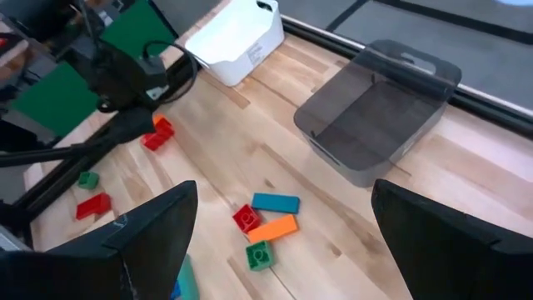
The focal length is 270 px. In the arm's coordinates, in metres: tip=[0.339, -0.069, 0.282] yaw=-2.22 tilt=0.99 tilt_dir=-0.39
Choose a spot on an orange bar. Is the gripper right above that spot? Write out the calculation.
Orange bar: pixel (281, 226)
Going straight down, the gripper lands at: (361, 283)
Gap right in the image ≈ -0.095 m
Gap up in the image ≈ 0.077 m
Image right, in the arm's axes = (cos(yaw), sin(yaw)) = (cos(-2.22), sin(-2.22)) = (-0.605, -0.797)
Image up, in the arm's axes = (-sin(yaw), cos(yaw)) = (0.797, -0.605)
Move = gap right × image right + gap up × image up = -0.095 × (-0.605, -0.797) + 0.077 × (0.797, -0.605) = (0.119, 0.029) m
Target = tip + move = (0.339, -0.069) + (0.119, 0.029) = (0.458, -0.040) m
Distance to move = √(0.119² + 0.029²) = 0.122 m
Lined up (within 0.02 m)? 0.122 ≥ 0.02, so no
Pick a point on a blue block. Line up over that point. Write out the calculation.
Blue block: pixel (280, 203)
Going straight down, the gripper lands at: (361, 283)
Gap right in the image ≈ -0.096 m
Gap up in the image ≈ 0.112 m
Image right, in the arm's axes = (cos(yaw), sin(yaw)) = (cos(-2.22), sin(-2.22)) = (-0.605, -0.797)
Image up, in the arm's axes = (-sin(yaw), cos(yaw)) = (0.797, -0.605)
Move = gap right × image right + gap up × image up = -0.096 × (-0.605, -0.797) + 0.112 × (0.797, -0.605) = (0.147, 0.009) m
Target = tip + move = (0.339, -0.069) + (0.147, 0.009) = (0.486, -0.060) m
Distance to move = √(0.147² + 0.009²) = 0.147 m
Lined up before moving (within 0.02 m)? 0.147 ≥ 0.02, so no
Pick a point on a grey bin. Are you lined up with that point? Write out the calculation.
Grey bin: pixel (376, 107)
Going straight down, the gripper lands at: (361, 283)
Gap right in the image ≈ 0.074 m
Gap up in the image ≈ 0.258 m
Image right, in the arm's axes = (cos(yaw), sin(yaw)) = (cos(-2.22), sin(-2.22)) = (-0.605, -0.797)
Image up, in the arm's axes = (-sin(yaw), cos(yaw)) = (0.797, -0.605)
Move = gap right × image right + gap up × image up = 0.074 × (-0.605, -0.797) + 0.258 × (0.797, -0.605) = (0.161, -0.215) m
Target = tip + move = (0.339, -0.069) + (0.161, -0.215) = (0.500, -0.284) m
Distance to move = √(0.161² + (-0.215)²) = 0.269 m
Lined up (within 0.02 m)? 0.269 ≥ 0.02, so no
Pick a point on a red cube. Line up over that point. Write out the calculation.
Red cube: pixel (246, 217)
Going straight down, the gripper lands at: (361, 283)
Gap right in the image ≈ -0.150 m
Gap up in the image ≈ 0.096 m
Image right, in the arm's axes = (cos(yaw), sin(yaw)) = (cos(-2.22), sin(-2.22)) = (-0.605, -0.797)
Image up, in the arm's axes = (-sin(yaw), cos(yaw)) = (0.797, -0.605)
Move = gap right × image right + gap up × image up = -0.150 × (-0.605, -0.797) + 0.096 × (0.797, -0.605) = (0.167, 0.061) m
Target = tip + move = (0.339, -0.069) + (0.167, 0.061) = (0.506, -0.008) m
Distance to move = √(0.167² + 0.061²) = 0.178 m
Lined up before moving (within 0.02 m)? 0.178 ≥ 0.02, so no
